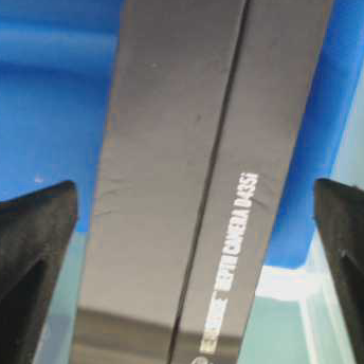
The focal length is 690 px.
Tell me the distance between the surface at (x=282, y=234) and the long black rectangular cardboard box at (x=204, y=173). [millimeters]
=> 114 mm
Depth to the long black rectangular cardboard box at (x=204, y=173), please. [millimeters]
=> 191 mm
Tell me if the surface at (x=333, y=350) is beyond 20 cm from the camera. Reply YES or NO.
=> YES
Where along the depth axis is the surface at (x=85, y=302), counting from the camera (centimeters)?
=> 20.9 cm
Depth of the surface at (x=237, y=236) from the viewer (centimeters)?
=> 19.8 cm
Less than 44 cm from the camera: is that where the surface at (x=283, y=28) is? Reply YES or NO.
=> YES
